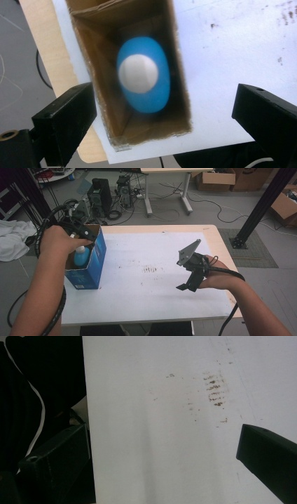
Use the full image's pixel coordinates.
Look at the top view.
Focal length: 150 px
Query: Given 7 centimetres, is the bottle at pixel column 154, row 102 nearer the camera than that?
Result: No
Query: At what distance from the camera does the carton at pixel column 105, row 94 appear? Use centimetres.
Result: The camera is 17.7 centimetres from the carton at pixel column 105, row 94.
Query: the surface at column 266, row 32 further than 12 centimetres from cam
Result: Yes
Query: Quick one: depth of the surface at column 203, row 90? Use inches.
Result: Maybe 12.2 inches.
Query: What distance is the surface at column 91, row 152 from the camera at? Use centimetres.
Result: The depth is 38.0 centimetres.
